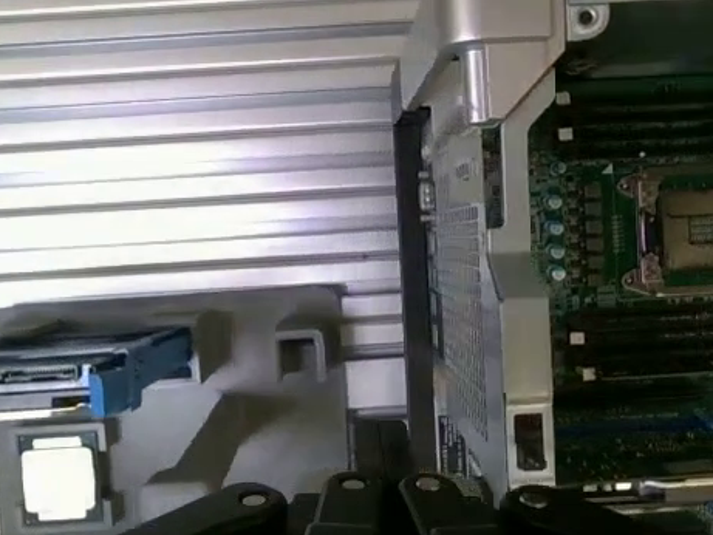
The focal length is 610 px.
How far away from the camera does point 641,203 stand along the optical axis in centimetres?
36.1

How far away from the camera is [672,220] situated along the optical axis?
36.4 cm

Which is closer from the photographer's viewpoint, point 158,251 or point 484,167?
point 484,167

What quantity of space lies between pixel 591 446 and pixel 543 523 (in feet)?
0.890

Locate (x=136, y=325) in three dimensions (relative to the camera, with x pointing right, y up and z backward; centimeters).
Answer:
(-13.3, -3.5, -36.3)

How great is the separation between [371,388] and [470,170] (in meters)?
0.183

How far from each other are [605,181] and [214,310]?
9.68 inches

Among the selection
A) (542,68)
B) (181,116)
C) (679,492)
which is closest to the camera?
(542,68)

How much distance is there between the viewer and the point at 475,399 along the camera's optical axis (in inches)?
10.07

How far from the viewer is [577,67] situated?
1.098ft

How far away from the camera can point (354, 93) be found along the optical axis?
36.9 centimetres

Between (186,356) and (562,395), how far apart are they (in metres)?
0.219

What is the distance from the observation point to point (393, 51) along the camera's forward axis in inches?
14.50

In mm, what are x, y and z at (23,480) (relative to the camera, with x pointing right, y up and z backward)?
(-196, -125, -351)

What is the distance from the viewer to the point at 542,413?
0.212 meters

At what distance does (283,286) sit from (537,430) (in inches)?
7.83

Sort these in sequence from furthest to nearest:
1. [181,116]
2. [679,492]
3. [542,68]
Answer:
1. [181,116]
2. [679,492]
3. [542,68]

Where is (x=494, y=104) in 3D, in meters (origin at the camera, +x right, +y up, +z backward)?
(0.047, 0.056, -0.211)

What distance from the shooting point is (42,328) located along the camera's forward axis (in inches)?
13.73

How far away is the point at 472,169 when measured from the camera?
0.236 metres

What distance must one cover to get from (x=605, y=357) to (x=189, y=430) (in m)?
0.250

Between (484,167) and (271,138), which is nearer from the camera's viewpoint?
(484,167)

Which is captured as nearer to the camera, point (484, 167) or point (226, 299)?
point (484, 167)
